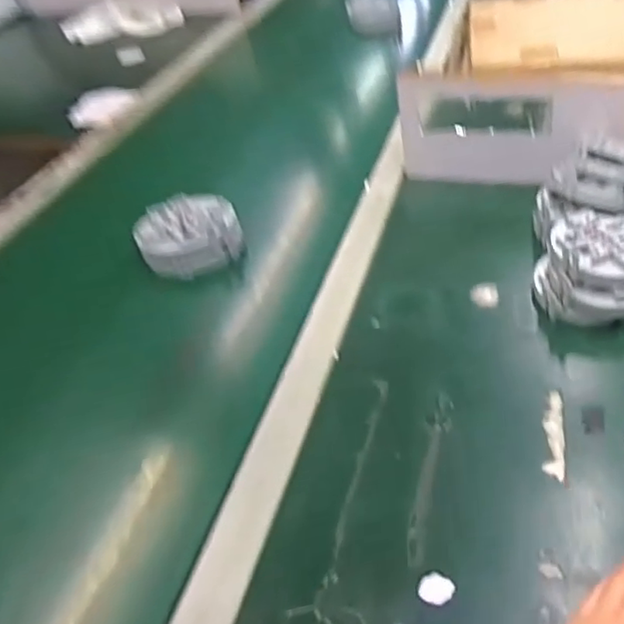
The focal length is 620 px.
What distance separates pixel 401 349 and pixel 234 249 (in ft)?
0.836

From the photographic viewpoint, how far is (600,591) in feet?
1.134

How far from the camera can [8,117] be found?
4.564 feet

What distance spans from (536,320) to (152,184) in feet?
3.505

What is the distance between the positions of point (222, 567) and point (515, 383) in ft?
0.833

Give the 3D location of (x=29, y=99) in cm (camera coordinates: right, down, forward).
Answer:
(-54.1, -43.3, 141.9)

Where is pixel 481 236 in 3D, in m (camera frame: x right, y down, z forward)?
(0.191, -0.086, 0.664)

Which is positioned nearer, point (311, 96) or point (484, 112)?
point (484, 112)

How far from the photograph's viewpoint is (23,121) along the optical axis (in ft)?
4.649

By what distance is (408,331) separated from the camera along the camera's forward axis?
571 millimetres

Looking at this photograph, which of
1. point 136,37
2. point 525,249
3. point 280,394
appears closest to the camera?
point 280,394

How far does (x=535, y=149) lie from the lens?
68.4cm

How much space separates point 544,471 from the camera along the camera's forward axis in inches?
17.08

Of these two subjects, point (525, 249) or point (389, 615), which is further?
point (525, 249)

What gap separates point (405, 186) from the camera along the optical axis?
745 mm

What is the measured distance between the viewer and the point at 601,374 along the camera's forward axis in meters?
0.487

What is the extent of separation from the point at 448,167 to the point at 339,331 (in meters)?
0.278

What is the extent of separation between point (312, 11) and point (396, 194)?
167.2 cm

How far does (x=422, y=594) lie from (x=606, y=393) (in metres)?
0.217

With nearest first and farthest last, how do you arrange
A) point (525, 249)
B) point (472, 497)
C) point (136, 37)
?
point (472, 497) → point (525, 249) → point (136, 37)

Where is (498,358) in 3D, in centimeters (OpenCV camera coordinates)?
(16.5, 4.1, 52.5)

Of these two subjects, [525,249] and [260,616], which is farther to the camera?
[525,249]

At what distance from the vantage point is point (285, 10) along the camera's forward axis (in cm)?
209.2
